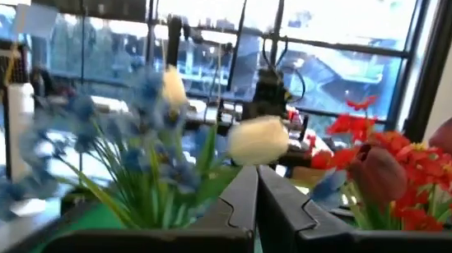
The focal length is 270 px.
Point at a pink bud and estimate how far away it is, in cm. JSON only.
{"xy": [376, 170], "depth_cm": 17.6}
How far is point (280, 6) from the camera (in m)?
2.958
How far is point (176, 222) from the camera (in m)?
0.263
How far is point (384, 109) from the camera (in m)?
3.144
